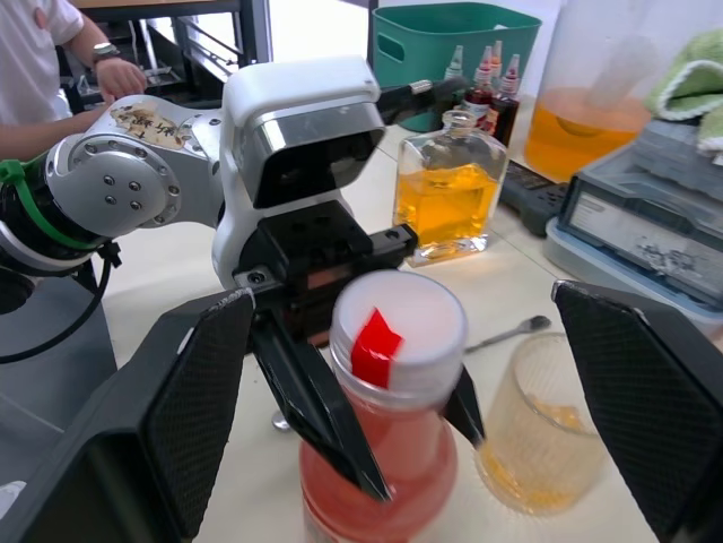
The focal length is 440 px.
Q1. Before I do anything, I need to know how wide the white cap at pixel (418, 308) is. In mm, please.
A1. 35 millimeters

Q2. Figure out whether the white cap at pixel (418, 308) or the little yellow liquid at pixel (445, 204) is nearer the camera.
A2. the white cap

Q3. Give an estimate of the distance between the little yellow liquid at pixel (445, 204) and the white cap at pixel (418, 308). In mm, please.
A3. 305 millimeters

